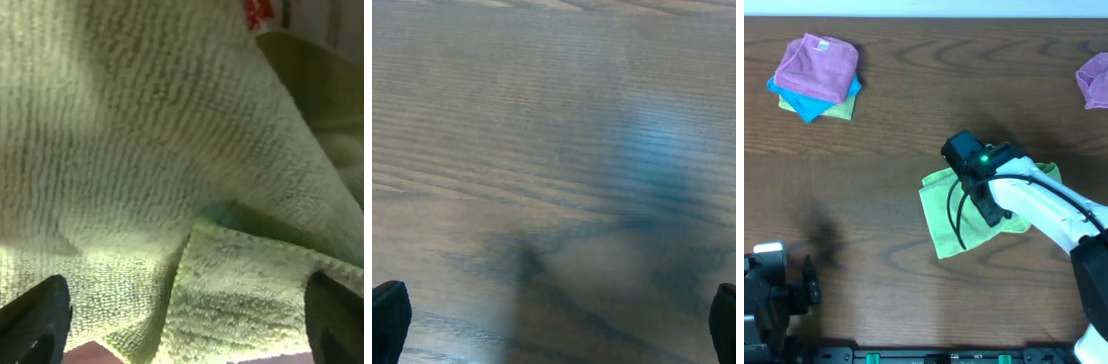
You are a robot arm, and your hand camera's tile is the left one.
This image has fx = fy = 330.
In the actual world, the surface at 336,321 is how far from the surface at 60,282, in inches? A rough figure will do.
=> 3 inches
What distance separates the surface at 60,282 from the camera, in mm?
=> 91 millimetres
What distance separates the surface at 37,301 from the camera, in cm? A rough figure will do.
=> 8 centimetres
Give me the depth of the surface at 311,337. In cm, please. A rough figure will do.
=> 9 centimetres
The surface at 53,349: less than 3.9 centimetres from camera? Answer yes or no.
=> no
